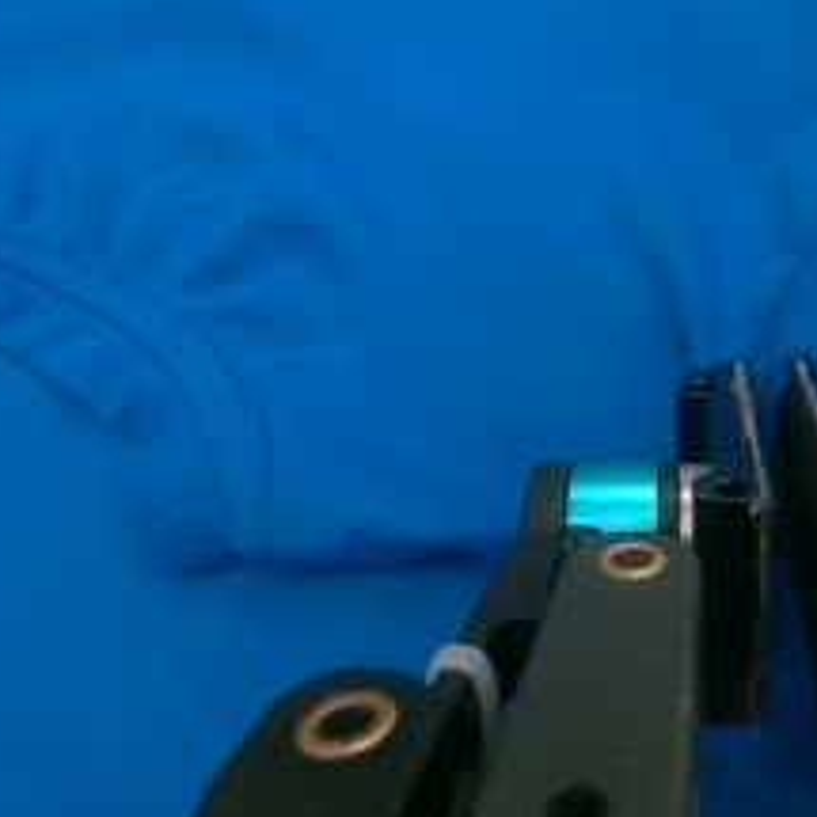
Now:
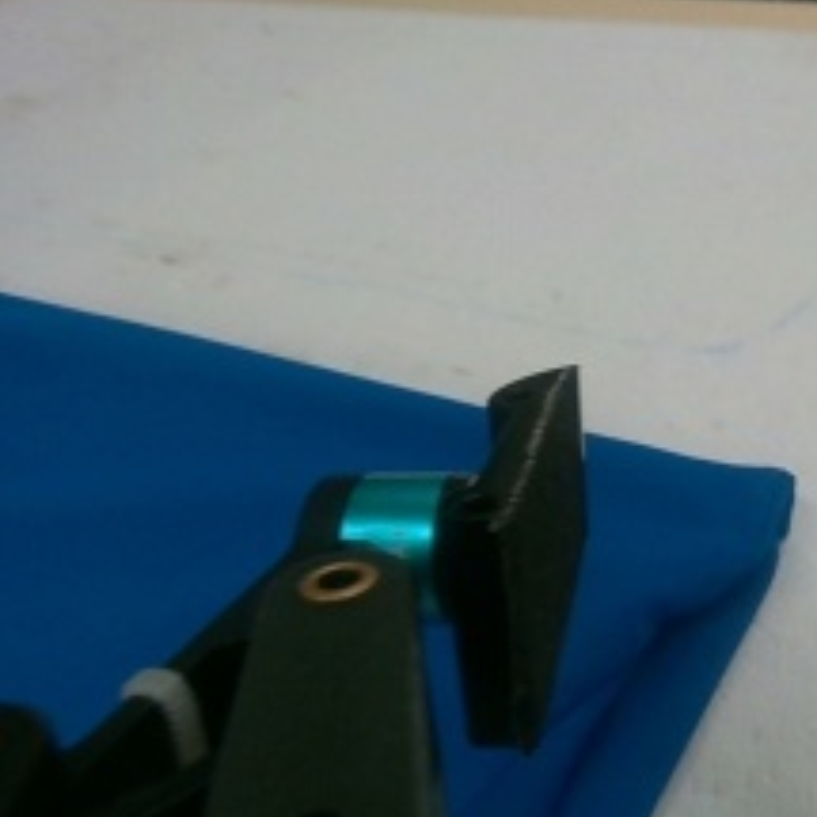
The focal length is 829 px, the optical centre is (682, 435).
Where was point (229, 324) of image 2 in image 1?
out of view
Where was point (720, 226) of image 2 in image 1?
out of view
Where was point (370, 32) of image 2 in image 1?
out of view
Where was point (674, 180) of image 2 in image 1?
out of view
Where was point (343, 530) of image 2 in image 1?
on the gripper
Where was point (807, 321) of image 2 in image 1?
out of view
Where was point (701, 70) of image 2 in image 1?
out of view
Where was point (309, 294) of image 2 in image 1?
out of view
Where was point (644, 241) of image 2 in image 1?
out of view
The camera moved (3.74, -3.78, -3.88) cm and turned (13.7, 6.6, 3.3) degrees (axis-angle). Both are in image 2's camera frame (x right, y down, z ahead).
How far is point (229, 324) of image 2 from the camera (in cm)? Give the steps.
Same point in image 1: out of view, so can't triangulate
Depth by eye ≈ 26.5 cm
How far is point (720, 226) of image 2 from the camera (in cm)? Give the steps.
Same point in image 1: out of view, so can't triangulate
Depth by eye ≈ 27.0 cm
